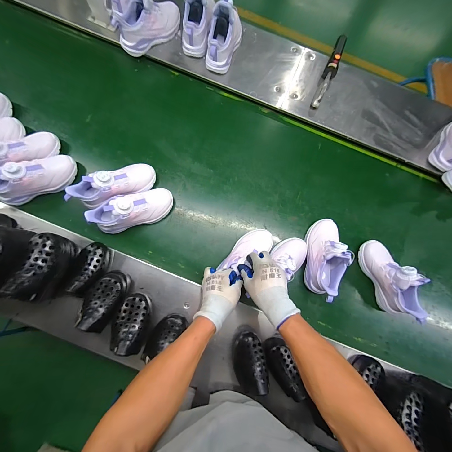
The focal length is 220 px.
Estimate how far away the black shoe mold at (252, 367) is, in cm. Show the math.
Edge pixels: (243, 330), (255, 396)
Physical size across the view ≈ 15.9 cm
Size in pixels = sqrt((255 - 243)^2 + (396 - 330)^2) = 67 px
Distance = focal length * physical size / size in pixels = 220 * 15.9 / 67 = 52.2 cm
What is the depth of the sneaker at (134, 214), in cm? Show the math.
Edge pixels: (86, 221), (173, 197)
Physical size across the view ≈ 23.2 cm
Size in pixels = sqrt((173 - 86)^2 + (221 - 197)^2) = 90 px
Distance = focal length * physical size / size in pixels = 220 * 23.2 / 90 = 56.7 cm
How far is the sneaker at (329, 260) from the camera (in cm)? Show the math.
Edge pixels: (329, 218), (329, 303)
Physical size across the view ≈ 21.8 cm
Size in pixels = 303 - 218 = 85 px
Distance = focal length * physical size / size in pixels = 220 * 21.8 / 85 = 56.4 cm
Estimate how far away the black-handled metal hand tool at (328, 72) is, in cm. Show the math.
Edge pixels: (345, 35), (313, 109)
Physical size across the view ≈ 24.5 cm
Size in pixels = sqrt((345 - 313)^2 + (109 - 35)^2) = 81 px
Distance = focal length * physical size / size in pixels = 220 * 24.5 / 81 = 66.5 cm
